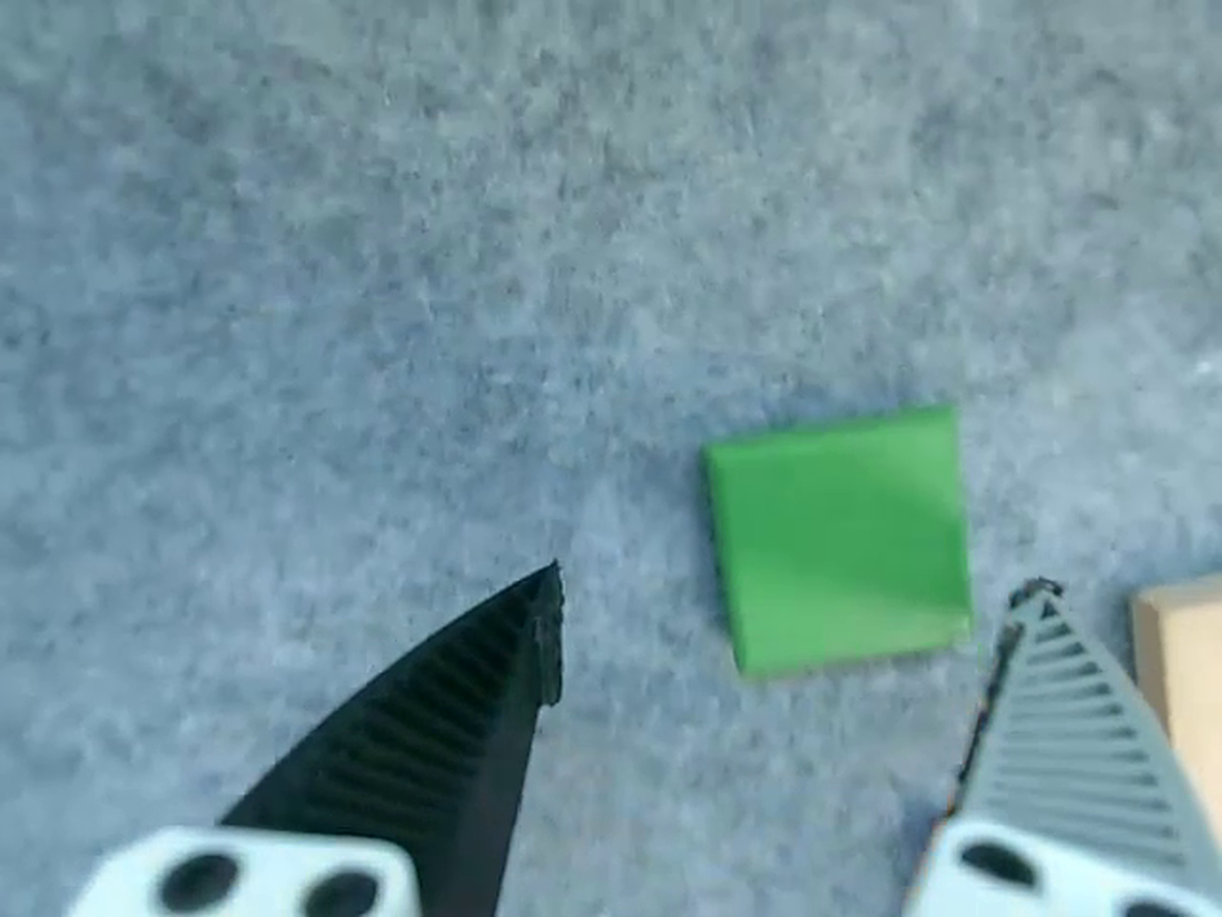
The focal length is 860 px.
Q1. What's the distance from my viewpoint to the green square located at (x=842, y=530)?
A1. Estimated at 4.8 inches.

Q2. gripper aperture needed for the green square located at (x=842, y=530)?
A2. It's about 1.4 inches across.

